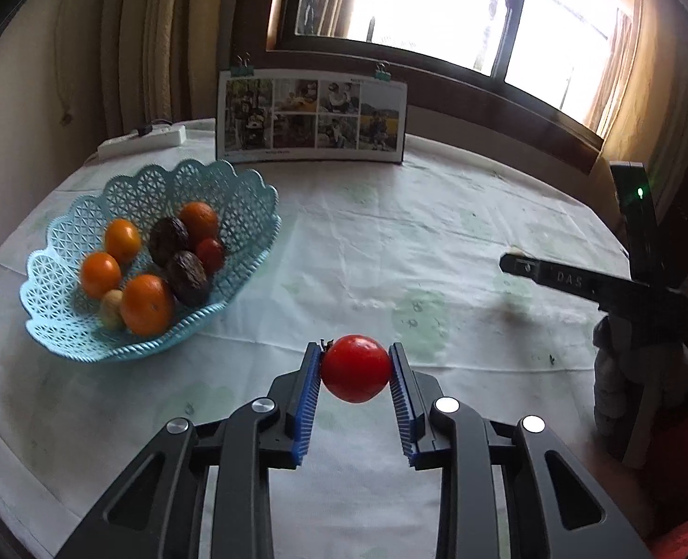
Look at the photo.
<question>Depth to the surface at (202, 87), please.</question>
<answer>The surface at (202, 87) lies at roughly 0.595 m from the camera.</answer>
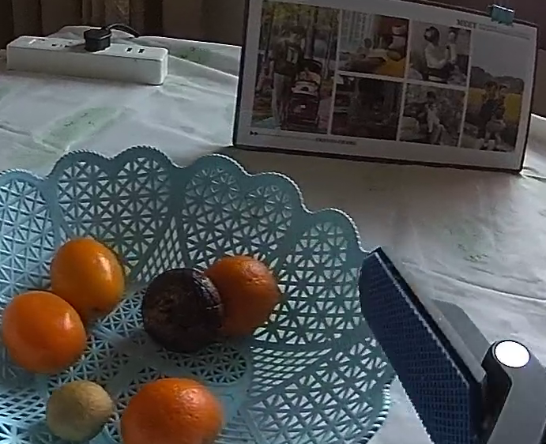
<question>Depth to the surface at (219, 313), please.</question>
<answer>The surface at (219, 313) lies at roughly 0.218 m from the camera.</answer>
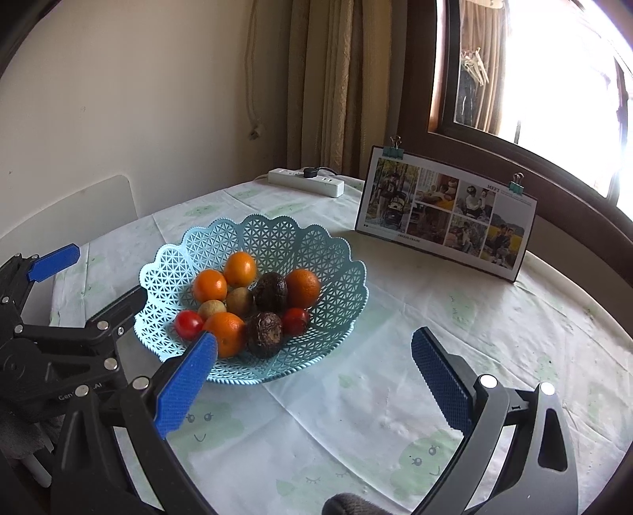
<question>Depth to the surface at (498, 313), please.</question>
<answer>The surface at (498, 313) lies at roughly 0.248 m from the camera.</answer>
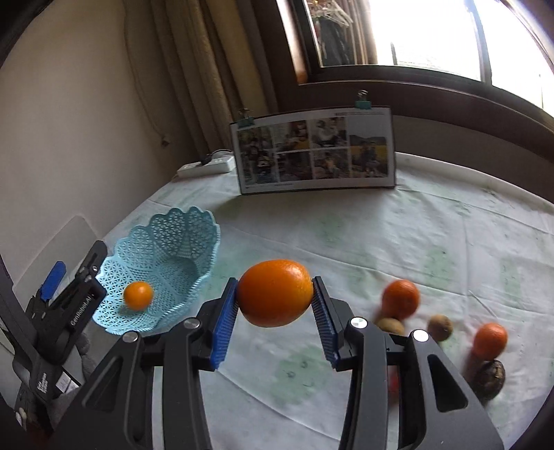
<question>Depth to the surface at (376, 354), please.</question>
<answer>The surface at (376, 354) lies at roughly 0.057 m from the camera.</answer>
